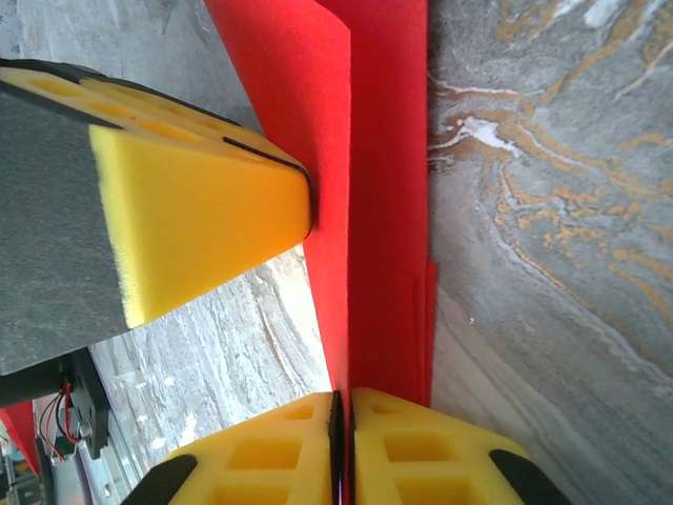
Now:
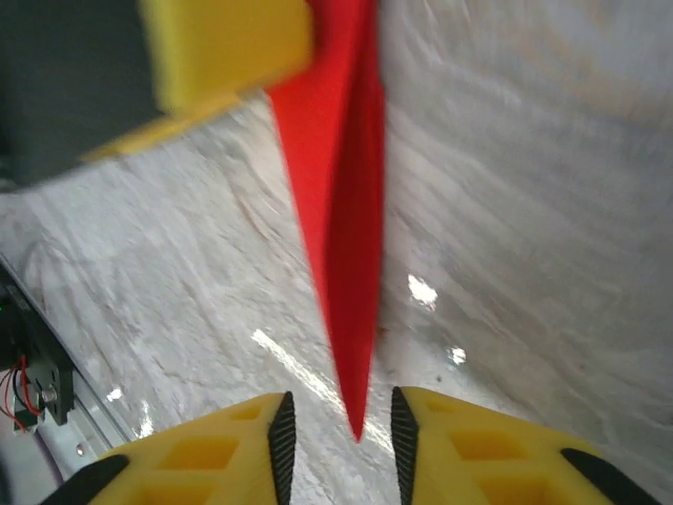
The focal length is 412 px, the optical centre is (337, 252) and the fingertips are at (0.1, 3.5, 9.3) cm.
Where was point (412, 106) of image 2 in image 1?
[475, 308]
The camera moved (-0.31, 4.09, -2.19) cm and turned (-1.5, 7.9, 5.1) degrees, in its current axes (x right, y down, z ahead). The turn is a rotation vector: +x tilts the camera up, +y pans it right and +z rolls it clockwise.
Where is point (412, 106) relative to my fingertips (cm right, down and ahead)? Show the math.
Same point in image 1: (475, 308)
Lens distortion: small
Without the rotation = (475, 308) rotated by (1.5, -7.9, -5.1) degrees = (418, 286)
Parallax in y = 286 - 106 = 180 px
Pixels from centre = 286 - 252 = 34 px
Depth = (focal length * move down - pixels from centre * move ahead) / parallax = (412 * 4.09 - 34 * (-2.19)) / 180 = (1685.08 - (-74.46)) / 180 = 1759.54 / 180 = 9.8 cm
Right of the camera = (x - centre x) * depth / focal length = (412 - 337) * 9.8 / 412 = 1.8 cm
Down from the camera = (y - centre y) * depth / focal length = (106 - 252) * 9.8 / 412 = -3.5 cm
From the fingertips = (right, down, depth) - fingertips = (1.8, -3.5, 9.8) - (0.1, 3.5, 9.3) = (1.7, -7.0, 0.5) cm
Between the fingers? no
